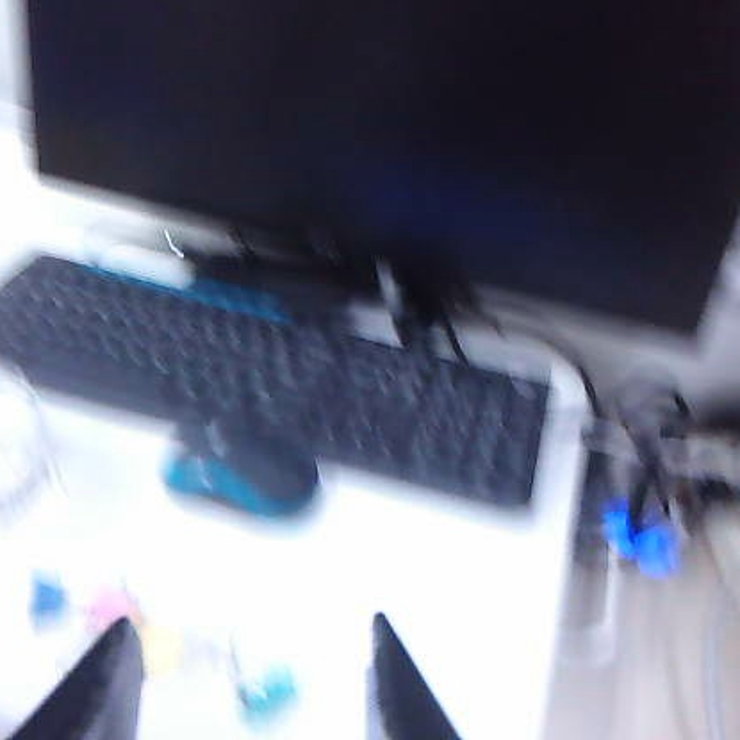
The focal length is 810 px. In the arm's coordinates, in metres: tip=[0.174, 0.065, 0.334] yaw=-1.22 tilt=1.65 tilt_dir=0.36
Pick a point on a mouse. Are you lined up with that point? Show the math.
Mouse: pixel (229, 464)
Going straight down, the gripper lands: below the image
Gap right in the image ≈ -0.035 m
Gap up in the image ≈ 0.311 m
Image right, in the arm's axes = (cos(yaw), sin(yaw)) = (cos(-1.22), sin(-1.22)) = (0.344, -0.939)
Image up, in the arm's axes = (-sin(yaw), cos(yaw)) = (0.939, 0.344)
Move = gap right * image right + gap up * image up = -0.035 * (0.344, -0.939) + 0.311 * (0.939, 0.344) = (0.280, 0.140) m
Goal = tip + move = (0.174, 0.065) + (0.280, 0.140) = (0.454, 0.205) m
Length of the move = sqrt(0.280^2 + 0.140^2) = 0.313 m
Lined up (within 0.02 m)? 0.313 >= 0.02, so no
